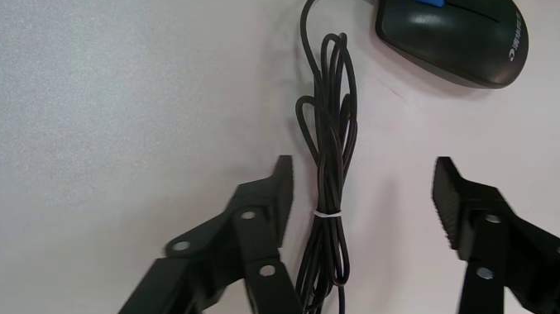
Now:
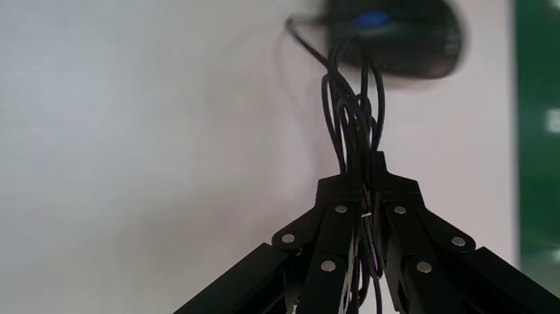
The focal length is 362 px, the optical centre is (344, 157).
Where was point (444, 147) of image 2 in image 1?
[509, 157]
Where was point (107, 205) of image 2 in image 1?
[153, 224]
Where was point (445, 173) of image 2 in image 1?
[510, 187]
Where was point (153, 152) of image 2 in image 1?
[202, 165]
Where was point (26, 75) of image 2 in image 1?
[68, 81]
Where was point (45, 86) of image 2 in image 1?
[88, 93]
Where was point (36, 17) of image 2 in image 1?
[80, 17]
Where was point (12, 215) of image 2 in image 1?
[54, 236]
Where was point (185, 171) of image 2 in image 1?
[236, 186]
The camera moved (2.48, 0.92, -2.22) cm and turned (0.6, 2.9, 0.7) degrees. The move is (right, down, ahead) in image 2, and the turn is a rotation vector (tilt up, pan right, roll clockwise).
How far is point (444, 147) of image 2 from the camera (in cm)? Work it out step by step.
Same point in image 1: (509, 157)
Lens distortion: small
With the camera's turn undone = (509, 157) rotated by (-0.6, -2.9, -0.7) degrees = (487, 159)
Parallax in x = 487 − 444 = 43 px
Pixels from centre = 487 − 344 = 143 px
Depth = (focal length × move right − pixels from centre × move ahead) / parallax = (362 × 2.48 − 143 × (-2.22)) / 43 = (897.76 − (-317.46)) / 43 = 1215.22 / 43 = 28.3 cm
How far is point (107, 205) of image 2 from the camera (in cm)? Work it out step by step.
Same point in image 1: (153, 224)
Lens distortion: small
With the camera's turn undone = (153, 224) rotated by (-0.6, -2.9, -0.7) degrees = (129, 232)
Parallax in y = 232 − 205 = 27 px
Pixels from centre = 232 − 157 = 75 px
Depth = (focal length × move down − pixels from centre × move ahead) / parallax = (362 × 0.92 − 75 × (-2.22)) / 27 = (333.04 − (-166.5)) / 27 = 499.54 / 27 = 18.5 cm
